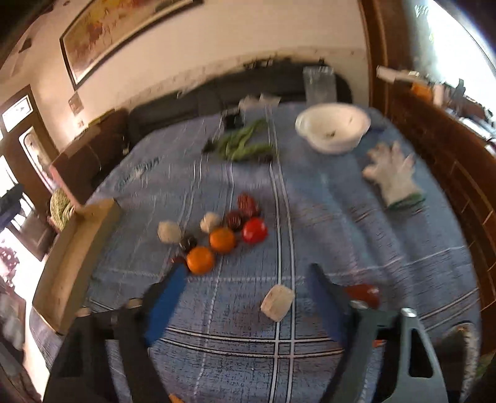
Input: Tell me how far into the scene the dark red fruit at (362,294) sits, measured from the camera.
(1) 21.2 centimeters (2) 14.1 centimeters (3) 9.3 centimeters
Output: (2) 14.1 centimeters
Input: Given the white glove at (392,176) and the white bowl at (333,127), return the one closer to the camera.
(1) the white bowl (2) the white glove
Output: (2) the white glove
Input: How much is the width of the red tomato at (254,230)?
(1) 3.1 centimeters (2) 1.1 centimeters (3) 1.9 centimeters
Output: (1) 3.1 centimeters
Input: Please report the distance between the lens and the blue checked tablecloth at (340,235).
(1) 44.0 centimeters (2) 20.4 centimeters
Output: (2) 20.4 centimeters
